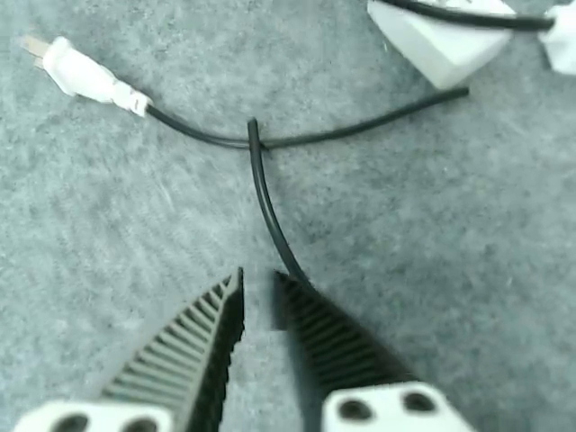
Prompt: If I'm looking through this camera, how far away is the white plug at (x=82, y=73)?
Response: 0.145 m.

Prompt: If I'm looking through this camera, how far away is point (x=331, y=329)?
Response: 0.099 m.

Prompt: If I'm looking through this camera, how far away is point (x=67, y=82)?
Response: 0.149 m.

